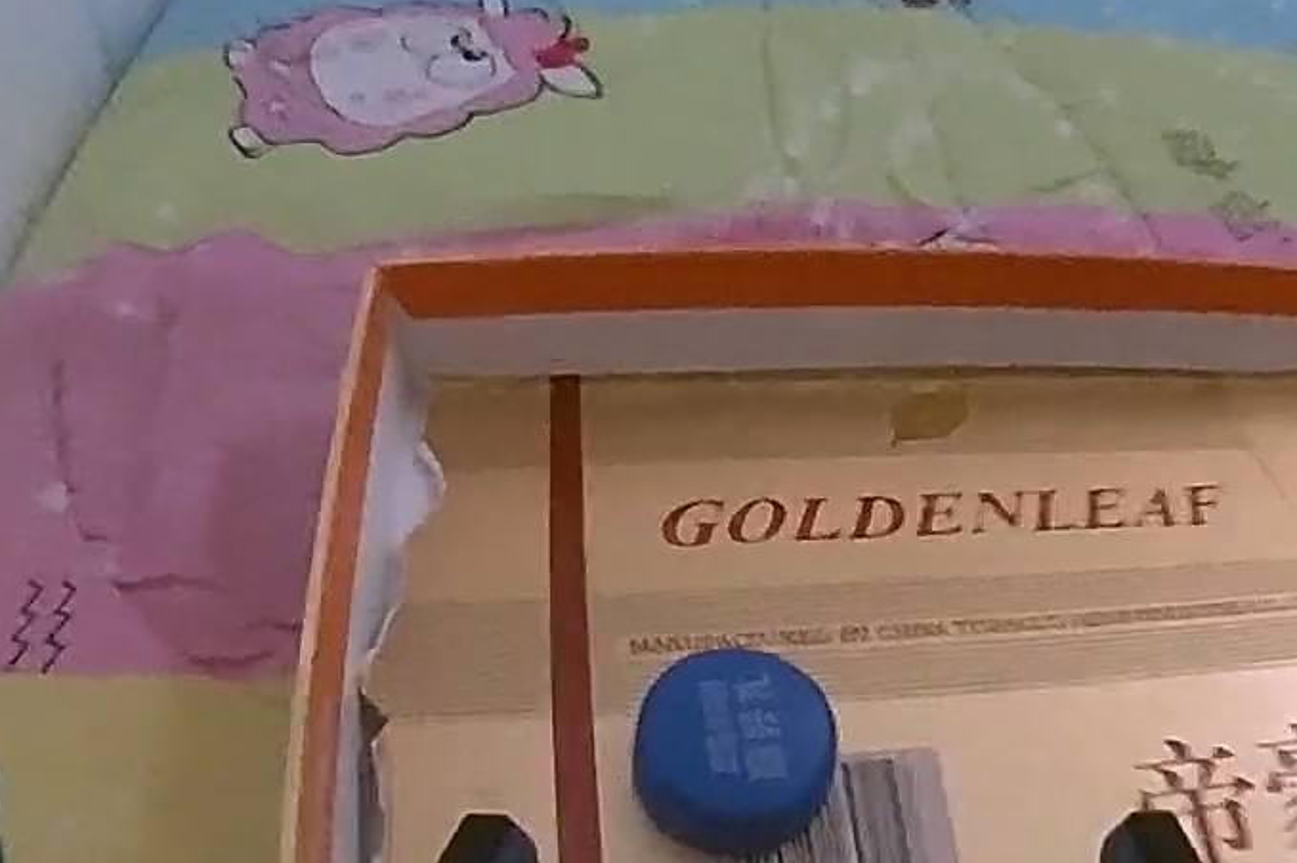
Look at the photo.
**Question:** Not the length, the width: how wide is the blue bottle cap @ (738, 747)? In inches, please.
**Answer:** Close to 1.2 inches.

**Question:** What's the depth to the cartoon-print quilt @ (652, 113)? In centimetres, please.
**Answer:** Somewhere near 31.7 centimetres.

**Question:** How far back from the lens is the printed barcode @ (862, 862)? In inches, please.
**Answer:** 6.7 inches.

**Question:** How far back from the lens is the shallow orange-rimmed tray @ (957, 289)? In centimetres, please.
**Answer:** The camera is 23.6 centimetres from the shallow orange-rimmed tray @ (957, 289).

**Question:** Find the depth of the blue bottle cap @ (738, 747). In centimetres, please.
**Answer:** About 16.5 centimetres from the camera.

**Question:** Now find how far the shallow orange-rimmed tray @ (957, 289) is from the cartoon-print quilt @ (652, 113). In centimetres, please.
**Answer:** That's roughly 13.1 centimetres.

